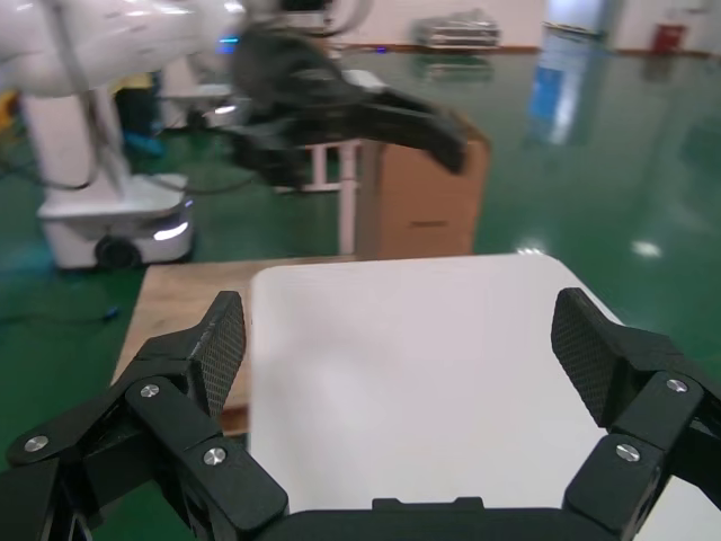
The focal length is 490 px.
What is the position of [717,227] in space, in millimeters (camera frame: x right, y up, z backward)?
(1897, 231, -2551)

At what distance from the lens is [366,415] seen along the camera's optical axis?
608 mm

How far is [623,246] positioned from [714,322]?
2.017 feet

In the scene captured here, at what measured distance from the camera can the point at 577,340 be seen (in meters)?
0.130

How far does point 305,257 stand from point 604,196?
1844 millimetres

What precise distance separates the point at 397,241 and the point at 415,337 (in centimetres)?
62.1

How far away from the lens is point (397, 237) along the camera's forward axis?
1317 millimetres

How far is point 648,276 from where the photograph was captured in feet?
7.165

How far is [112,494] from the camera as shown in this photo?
3.78 inches

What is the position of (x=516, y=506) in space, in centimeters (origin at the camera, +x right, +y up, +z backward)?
(16.4, -24.8, -50.6)

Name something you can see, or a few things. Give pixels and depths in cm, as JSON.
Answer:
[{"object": "tall cardboard box", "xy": [421, 191], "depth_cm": 125.1}]

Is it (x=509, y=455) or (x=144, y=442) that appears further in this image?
(x=509, y=455)

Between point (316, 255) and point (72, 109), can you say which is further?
point (316, 255)

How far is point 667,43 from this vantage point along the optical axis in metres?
6.017

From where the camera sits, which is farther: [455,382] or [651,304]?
[651,304]

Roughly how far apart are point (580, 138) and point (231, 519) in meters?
4.237

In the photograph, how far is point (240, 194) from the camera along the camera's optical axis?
9.810ft

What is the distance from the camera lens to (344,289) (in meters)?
0.832
